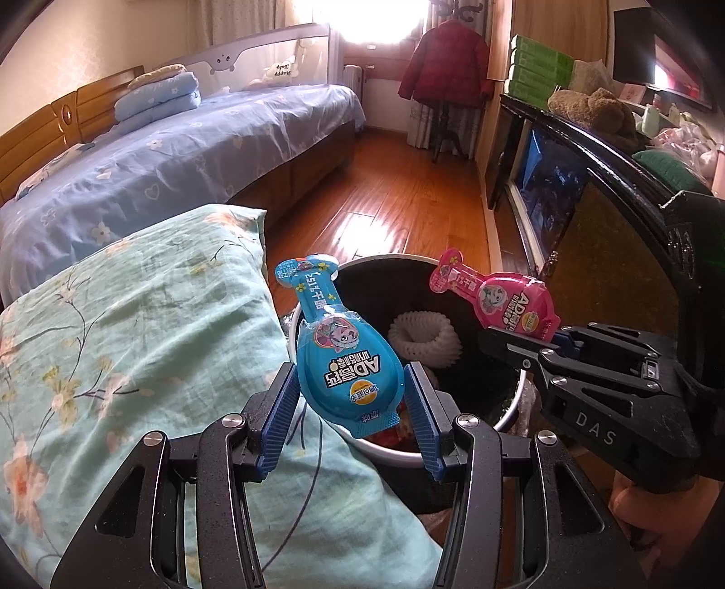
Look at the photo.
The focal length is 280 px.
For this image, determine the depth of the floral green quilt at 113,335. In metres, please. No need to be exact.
Measured from the camera, the floral green quilt at 113,335 is 0.18 metres away.
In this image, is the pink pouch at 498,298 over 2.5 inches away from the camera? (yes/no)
yes
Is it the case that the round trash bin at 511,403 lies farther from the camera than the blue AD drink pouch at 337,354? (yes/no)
yes
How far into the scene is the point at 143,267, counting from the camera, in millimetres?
The point at 143,267 sits 235 millimetres from the camera.
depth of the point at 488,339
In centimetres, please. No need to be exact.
Along the camera's viewing axis, the point at 488,339 is 15 centimetres out.
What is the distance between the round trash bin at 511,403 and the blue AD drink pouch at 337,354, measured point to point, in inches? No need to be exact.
Going straight from the round trash bin at 511,403 to the blue AD drink pouch at 337,354 covers 6 inches.
